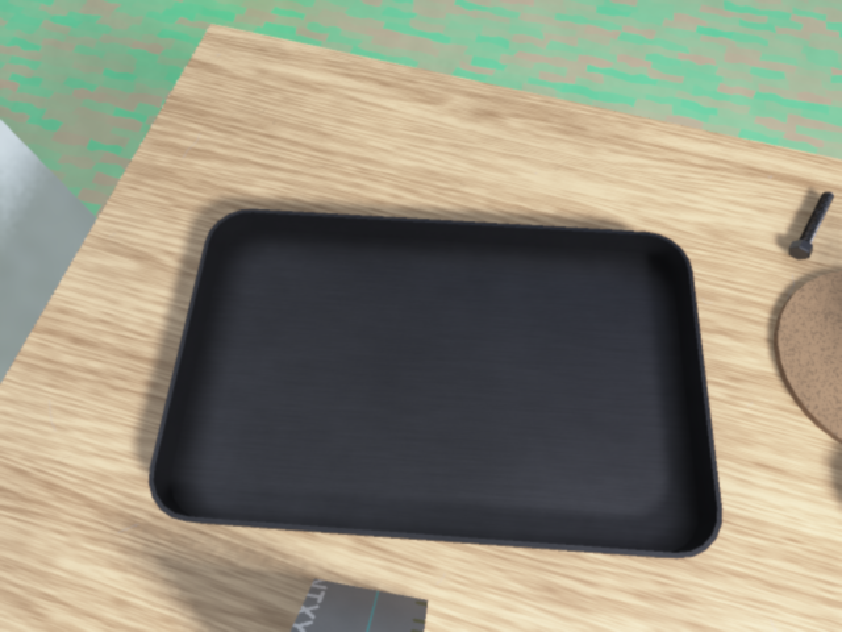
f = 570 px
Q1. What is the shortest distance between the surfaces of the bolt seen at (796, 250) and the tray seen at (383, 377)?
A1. approximately 61 mm

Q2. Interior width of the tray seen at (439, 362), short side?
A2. approximately 144 mm

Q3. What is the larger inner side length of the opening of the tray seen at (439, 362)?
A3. approximately 231 mm

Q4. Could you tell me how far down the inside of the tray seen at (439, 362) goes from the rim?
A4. approximately 17 mm

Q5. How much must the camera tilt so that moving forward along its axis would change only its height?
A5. approximately 22°

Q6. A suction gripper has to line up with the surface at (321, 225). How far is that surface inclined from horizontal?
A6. approximately 90°

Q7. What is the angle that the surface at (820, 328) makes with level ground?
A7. approximately 0°

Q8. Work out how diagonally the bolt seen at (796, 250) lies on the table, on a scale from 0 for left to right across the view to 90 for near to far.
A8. approximately 55°

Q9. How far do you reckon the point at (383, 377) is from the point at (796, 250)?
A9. approximately 219 mm

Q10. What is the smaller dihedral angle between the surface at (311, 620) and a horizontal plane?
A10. approximately 59°

